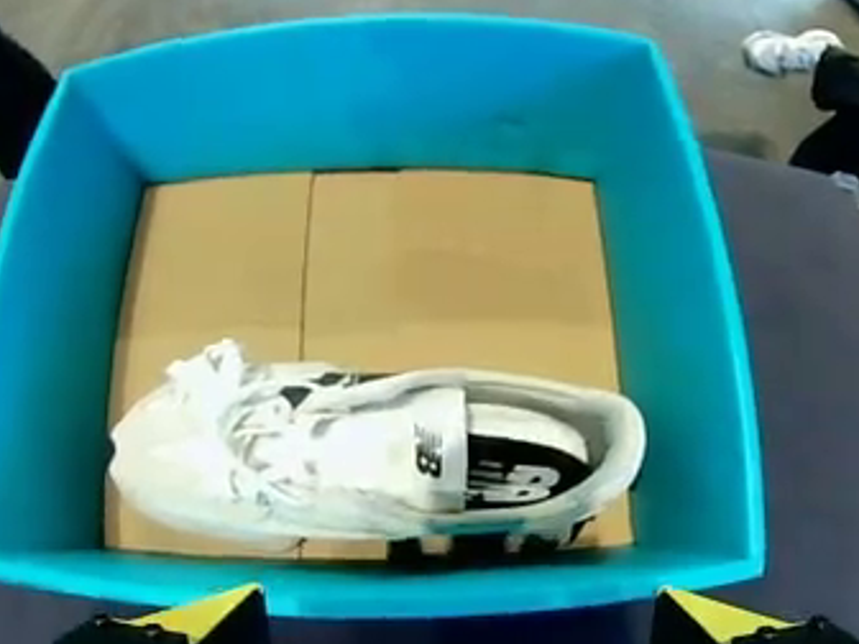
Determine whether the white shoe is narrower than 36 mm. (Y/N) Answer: N
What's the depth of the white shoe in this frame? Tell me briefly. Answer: 226 mm or so.
